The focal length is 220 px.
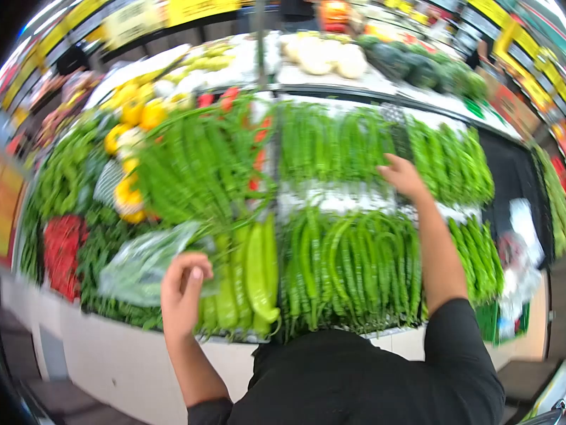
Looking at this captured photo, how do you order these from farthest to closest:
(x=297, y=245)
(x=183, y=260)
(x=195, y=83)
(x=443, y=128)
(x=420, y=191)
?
(x=195, y=83), (x=443, y=128), (x=297, y=245), (x=420, y=191), (x=183, y=260)

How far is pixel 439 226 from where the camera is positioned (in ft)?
1.111

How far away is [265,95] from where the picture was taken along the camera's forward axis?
65.3 centimetres

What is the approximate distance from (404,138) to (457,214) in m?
0.318

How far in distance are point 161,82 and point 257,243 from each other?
767 millimetres

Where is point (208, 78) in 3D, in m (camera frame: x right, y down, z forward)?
(-0.306, -0.528, 0.711)

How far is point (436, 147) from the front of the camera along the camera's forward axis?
52.2 cm

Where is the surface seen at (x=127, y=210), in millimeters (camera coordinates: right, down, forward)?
(-417, -9, 475)

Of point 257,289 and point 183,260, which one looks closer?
point 183,260

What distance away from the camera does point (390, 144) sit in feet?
2.114

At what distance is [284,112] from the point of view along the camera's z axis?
673mm

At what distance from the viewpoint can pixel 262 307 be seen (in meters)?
0.413

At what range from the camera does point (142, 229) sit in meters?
0.499

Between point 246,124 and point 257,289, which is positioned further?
point 246,124

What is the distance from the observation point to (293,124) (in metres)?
0.633

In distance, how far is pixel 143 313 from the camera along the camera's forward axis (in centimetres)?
43.6

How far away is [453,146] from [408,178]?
31.0 cm

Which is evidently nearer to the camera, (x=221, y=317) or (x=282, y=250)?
(x=221, y=317)

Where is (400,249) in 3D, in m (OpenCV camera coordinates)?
(0.290, 0.090, 0.481)

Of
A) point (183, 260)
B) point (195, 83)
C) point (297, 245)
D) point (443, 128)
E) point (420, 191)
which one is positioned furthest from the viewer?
point (195, 83)

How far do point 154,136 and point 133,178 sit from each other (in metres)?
0.124

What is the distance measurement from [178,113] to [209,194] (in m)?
0.255

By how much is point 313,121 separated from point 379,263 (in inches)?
18.18
